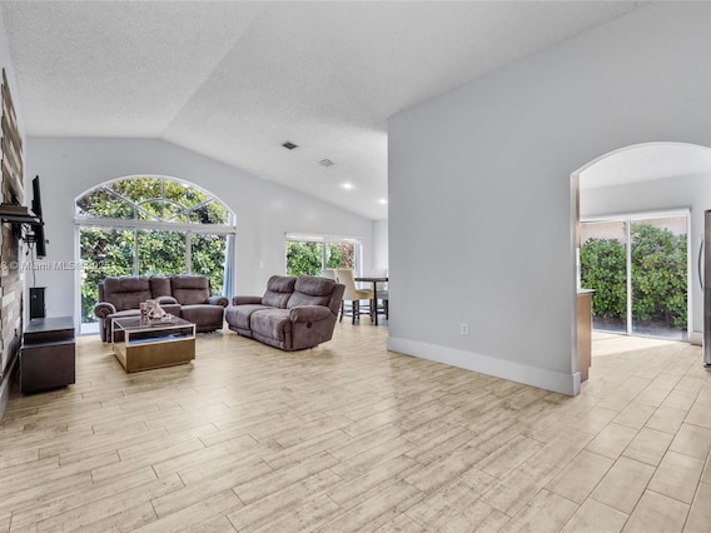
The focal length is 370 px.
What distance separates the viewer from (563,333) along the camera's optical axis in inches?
126

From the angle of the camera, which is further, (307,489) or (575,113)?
(575,113)

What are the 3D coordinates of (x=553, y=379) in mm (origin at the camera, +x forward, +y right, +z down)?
(3220, 1696, 969)

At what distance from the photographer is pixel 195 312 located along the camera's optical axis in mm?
5806

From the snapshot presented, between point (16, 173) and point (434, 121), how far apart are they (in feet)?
15.3

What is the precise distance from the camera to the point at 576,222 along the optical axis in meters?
3.32

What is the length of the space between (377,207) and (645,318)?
18.5ft

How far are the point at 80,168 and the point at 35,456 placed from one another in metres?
5.53

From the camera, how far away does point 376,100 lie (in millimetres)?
4421

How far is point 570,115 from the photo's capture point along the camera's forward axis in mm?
3156

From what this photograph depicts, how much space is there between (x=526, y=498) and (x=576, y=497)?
0.24 metres

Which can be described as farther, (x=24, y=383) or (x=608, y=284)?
(x=608, y=284)

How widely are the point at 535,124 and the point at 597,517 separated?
2998 mm

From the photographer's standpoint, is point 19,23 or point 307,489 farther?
point 19,23

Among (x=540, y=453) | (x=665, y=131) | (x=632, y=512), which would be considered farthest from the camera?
(x=665, y=131)

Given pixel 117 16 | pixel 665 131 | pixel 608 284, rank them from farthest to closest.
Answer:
1. pixel 608 284
2. pixel 117 16
3. pixel 665 131

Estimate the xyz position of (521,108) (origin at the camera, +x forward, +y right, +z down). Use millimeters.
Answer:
(3467, 1528, -1462)

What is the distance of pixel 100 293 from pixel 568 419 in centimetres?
634

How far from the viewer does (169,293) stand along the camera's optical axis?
246 inches

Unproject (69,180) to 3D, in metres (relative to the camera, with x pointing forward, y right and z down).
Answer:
(6.03, -4.67, -1.40)

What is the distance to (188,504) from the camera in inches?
66.6

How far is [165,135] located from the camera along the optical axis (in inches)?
260

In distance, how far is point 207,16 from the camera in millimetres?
3329
